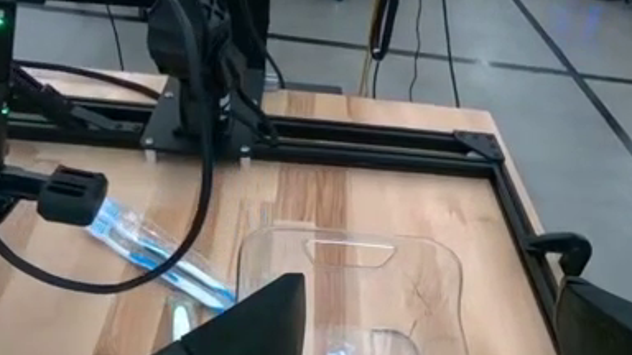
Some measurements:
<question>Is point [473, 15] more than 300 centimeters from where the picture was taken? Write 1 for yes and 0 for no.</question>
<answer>1</answer>
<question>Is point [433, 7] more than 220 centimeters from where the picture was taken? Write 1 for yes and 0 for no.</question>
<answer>1</answer>
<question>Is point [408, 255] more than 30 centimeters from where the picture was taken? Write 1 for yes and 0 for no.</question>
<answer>1</answer>
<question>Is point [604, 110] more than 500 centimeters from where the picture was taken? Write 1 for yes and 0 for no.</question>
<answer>0</answer>
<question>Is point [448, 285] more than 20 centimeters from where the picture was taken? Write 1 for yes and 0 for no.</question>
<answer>1</answer>
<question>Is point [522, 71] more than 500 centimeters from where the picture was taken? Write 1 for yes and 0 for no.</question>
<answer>0</answer>
